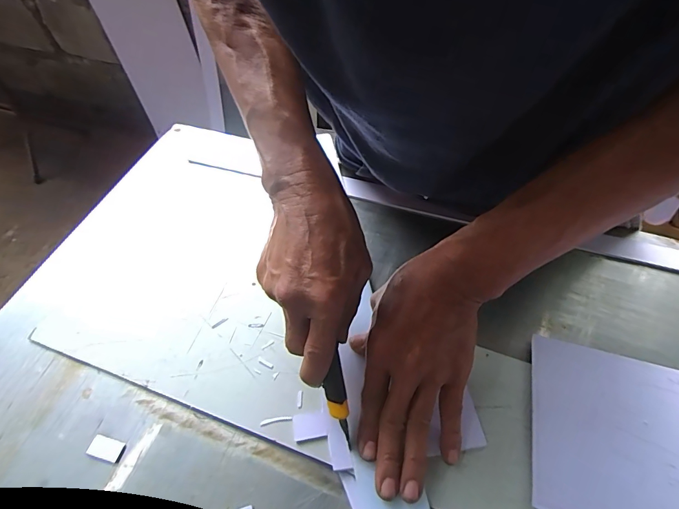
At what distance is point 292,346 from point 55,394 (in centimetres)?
22.4

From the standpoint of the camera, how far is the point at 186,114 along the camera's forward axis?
1.428 m

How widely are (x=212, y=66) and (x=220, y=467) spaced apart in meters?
1.160

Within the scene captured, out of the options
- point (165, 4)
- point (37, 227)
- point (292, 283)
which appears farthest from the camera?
point (37, 227)

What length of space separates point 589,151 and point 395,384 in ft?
0.671

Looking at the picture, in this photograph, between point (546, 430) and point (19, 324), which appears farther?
point (19, 324)

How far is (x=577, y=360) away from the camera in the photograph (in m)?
0.352

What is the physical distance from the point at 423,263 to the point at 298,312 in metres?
0.104

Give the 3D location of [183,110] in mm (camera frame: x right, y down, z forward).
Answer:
(-559, -516, 1420)

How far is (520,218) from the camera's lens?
0.268 meters

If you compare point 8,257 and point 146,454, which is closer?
point 146,454

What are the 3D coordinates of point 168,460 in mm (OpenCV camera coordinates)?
(-137, 165, 319)

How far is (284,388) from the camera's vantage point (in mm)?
345

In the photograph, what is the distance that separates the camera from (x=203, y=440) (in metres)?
0.328

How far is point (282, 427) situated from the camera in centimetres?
32.6

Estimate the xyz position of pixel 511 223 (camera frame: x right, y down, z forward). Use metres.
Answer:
(0.118, -0.021, 0.273)

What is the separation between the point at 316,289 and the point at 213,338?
0.516 ft

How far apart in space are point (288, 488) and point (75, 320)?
0.257 metres

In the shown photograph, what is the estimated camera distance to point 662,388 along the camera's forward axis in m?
0.339

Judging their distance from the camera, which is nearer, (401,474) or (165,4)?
(401,474)

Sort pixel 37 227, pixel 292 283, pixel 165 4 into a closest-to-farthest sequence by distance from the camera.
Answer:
1. pixel 292 283
2. pixel 165 4
3. pixel 37 227

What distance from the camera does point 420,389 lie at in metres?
0.301

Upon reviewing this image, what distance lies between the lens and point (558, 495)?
293mm
